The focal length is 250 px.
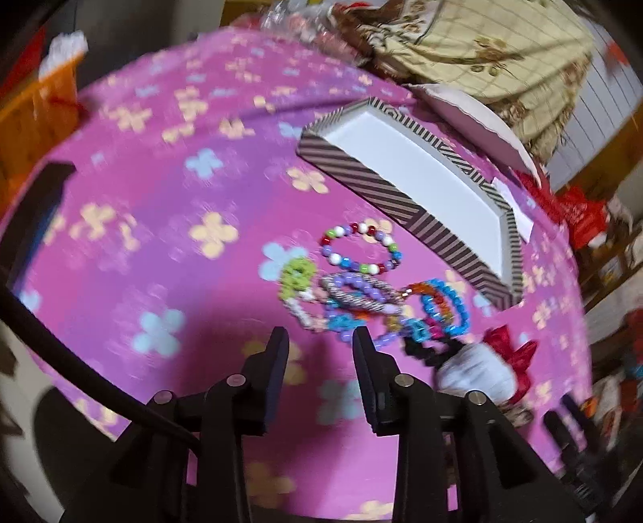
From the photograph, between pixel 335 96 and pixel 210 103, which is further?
pixel 335 96

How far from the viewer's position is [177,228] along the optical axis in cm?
17.7

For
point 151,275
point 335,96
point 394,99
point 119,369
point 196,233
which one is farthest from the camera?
point 394,99

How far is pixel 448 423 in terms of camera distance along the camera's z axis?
0.062 meters

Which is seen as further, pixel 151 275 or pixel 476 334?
pixel 476 334

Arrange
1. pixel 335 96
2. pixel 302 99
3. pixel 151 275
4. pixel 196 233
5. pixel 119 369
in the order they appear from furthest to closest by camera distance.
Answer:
pixel 335 96 > pixel 302 99 > pixel 196 233 > pixel 151 275 > pixel 119 369

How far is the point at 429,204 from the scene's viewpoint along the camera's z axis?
30.2 centimetres

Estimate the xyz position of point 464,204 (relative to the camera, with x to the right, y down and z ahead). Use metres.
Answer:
(0.231, -0.106, 0.343)

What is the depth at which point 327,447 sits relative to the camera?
142mm

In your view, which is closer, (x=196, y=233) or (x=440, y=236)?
(x=196, y=233)

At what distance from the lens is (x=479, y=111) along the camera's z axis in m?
0.415

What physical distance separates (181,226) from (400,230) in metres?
0.216

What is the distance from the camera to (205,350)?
0.483ft

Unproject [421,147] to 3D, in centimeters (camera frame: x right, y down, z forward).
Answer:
(17.2, -21.3, 36.6)

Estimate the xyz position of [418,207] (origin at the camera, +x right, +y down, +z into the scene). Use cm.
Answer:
(9.7, -6.3, 22.9)

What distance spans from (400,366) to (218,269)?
16.5 cm

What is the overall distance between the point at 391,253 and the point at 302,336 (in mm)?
124

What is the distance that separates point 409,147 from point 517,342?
349mm

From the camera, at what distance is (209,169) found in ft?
0.697

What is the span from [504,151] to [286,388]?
2.310ft

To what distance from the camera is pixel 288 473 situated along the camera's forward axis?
0.125 metres

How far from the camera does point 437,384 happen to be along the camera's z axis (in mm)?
190

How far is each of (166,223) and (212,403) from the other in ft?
0.554
